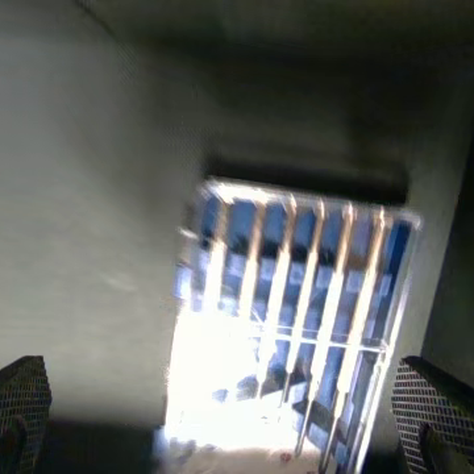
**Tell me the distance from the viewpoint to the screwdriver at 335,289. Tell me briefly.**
Its depth is about 14.9 cm.

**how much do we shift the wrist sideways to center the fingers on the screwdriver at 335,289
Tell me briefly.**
Roughly 4.0 cm right for the screwdriver at 335,289.

